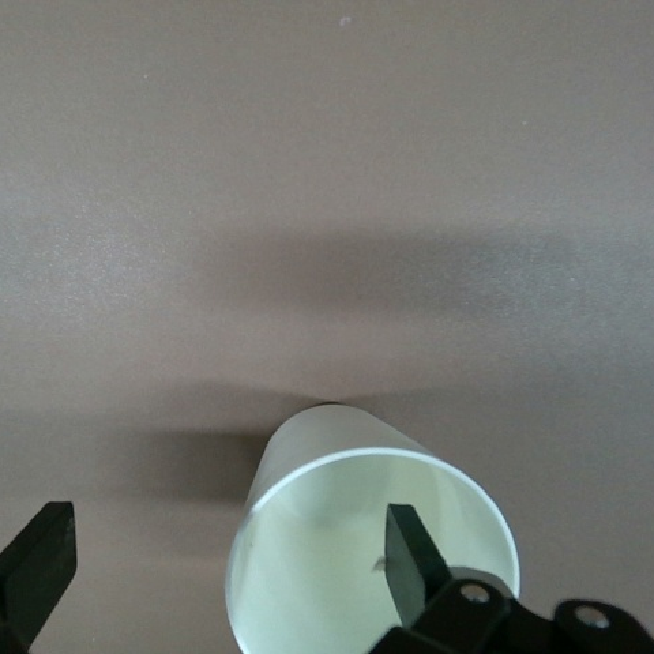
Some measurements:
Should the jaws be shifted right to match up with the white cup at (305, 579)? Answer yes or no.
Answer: yes
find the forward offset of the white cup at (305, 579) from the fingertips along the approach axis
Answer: 0.7 inches
